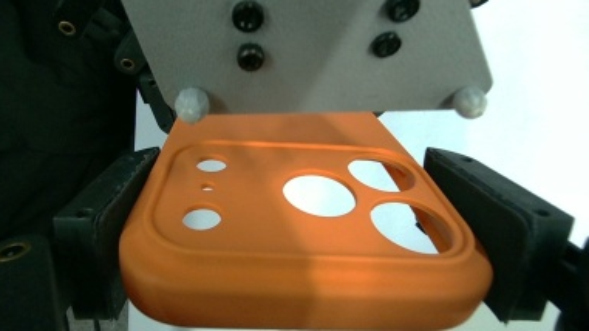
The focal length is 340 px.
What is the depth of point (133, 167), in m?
0.075
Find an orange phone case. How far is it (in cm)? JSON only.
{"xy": [288, 268], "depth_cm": 5.6}
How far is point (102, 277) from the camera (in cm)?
6.0
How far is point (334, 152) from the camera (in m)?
0.085
